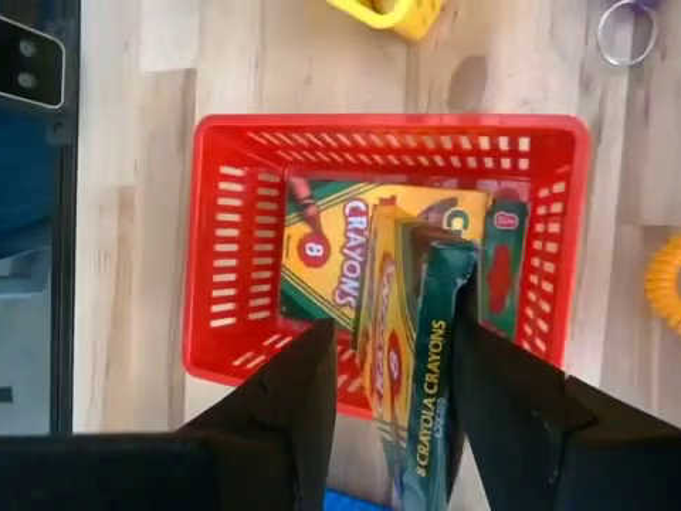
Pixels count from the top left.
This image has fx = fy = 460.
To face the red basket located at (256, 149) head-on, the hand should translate 5.7 centimeters to the left and 2.7 centimeters up.
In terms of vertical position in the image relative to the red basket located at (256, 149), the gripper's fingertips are further down.
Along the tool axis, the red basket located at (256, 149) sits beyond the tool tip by 12.0 centimeters.
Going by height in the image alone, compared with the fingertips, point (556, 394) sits lower.
